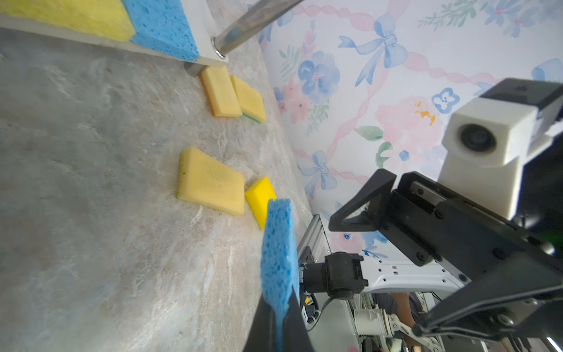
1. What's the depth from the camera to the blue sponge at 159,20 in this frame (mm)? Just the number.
195
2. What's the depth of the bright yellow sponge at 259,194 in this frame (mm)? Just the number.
382
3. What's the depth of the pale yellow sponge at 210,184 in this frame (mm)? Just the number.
283
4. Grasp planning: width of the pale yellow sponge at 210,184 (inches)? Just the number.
2.7
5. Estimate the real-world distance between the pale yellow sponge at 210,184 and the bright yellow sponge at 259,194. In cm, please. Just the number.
11.8
